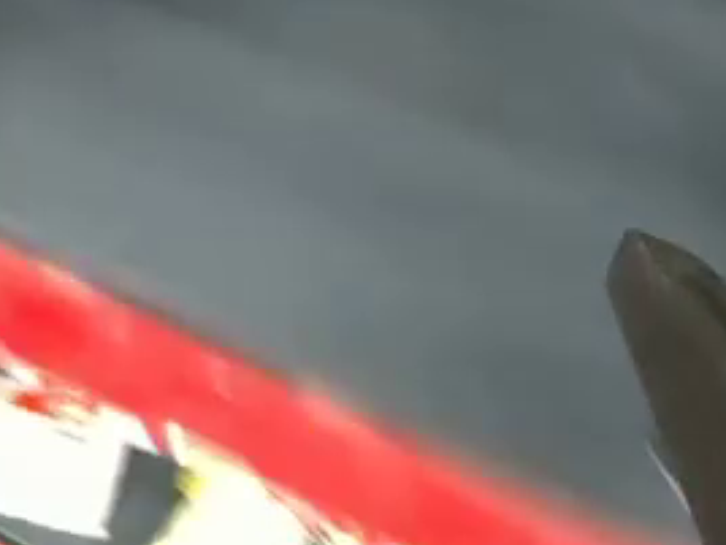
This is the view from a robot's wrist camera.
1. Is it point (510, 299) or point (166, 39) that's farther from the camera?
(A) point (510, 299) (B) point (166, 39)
B
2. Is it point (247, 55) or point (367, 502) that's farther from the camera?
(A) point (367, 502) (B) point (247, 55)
B
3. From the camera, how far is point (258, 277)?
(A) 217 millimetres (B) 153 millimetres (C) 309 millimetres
C
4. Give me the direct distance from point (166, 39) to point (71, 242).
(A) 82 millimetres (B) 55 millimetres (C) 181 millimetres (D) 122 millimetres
D
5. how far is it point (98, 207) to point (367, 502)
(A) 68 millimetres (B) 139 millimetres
B
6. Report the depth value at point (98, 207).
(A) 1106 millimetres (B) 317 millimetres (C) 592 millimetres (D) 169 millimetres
B
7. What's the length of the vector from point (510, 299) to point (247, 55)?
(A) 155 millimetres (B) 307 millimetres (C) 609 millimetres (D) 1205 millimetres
A
